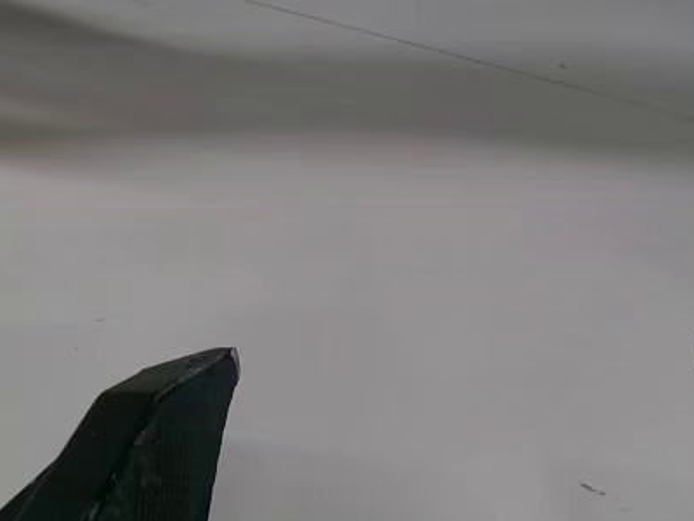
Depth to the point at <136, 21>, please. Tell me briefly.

Looks like 28.4 centimetres.

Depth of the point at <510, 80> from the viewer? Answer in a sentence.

I'd say 29.4 centimetres.

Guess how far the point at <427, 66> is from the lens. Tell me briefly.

Depth: 29.3 centimetres.

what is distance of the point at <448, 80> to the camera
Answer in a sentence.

I'd estimate 28.6 centimetres.

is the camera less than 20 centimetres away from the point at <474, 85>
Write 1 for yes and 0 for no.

0

